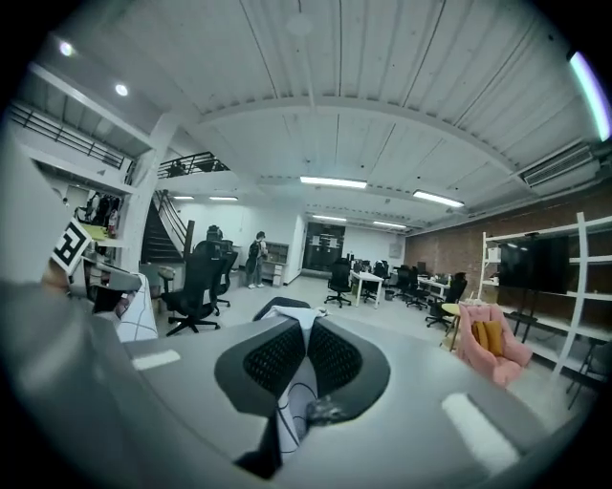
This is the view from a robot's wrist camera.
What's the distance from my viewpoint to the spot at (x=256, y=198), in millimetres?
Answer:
4392 mm from the camera.
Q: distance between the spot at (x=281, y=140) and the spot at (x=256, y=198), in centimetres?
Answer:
It comes to 271.2 cm.
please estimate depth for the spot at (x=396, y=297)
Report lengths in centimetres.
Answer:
424.5 cm.
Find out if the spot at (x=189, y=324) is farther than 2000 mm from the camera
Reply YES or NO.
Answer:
NO
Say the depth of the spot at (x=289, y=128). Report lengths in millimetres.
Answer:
It's about 1716 mm away.
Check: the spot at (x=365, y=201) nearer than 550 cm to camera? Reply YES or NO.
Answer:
YES
